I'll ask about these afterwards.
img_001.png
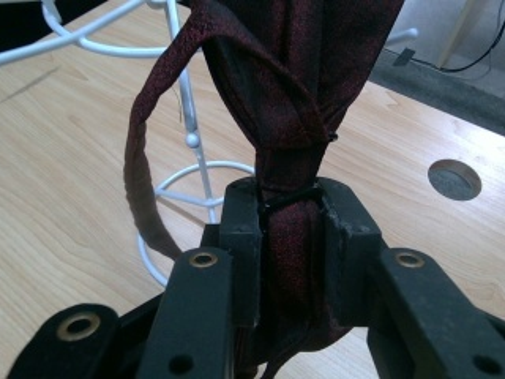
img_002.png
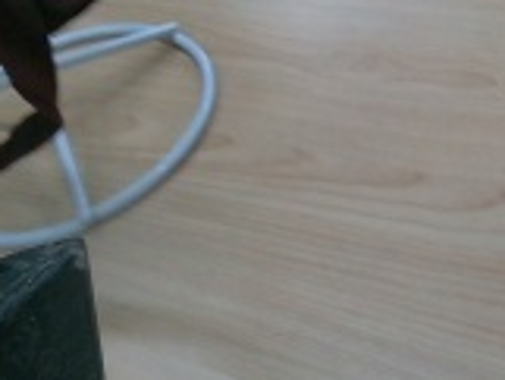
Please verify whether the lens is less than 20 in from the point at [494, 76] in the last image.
Yes.
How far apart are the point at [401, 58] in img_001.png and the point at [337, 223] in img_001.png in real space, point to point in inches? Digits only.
64.2
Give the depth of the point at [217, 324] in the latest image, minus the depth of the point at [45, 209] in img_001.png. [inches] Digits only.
-3.8
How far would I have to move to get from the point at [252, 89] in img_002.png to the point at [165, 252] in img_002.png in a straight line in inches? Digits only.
3.5
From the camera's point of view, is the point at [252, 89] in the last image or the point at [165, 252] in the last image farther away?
point at [252, 89] in the last image
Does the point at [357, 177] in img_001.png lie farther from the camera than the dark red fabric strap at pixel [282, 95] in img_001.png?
Yes.
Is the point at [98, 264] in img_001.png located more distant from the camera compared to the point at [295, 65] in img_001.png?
Yes.
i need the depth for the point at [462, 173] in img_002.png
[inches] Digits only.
9.5
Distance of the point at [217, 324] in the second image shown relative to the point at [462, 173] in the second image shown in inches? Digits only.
4.0
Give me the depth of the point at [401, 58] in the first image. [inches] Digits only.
57.8
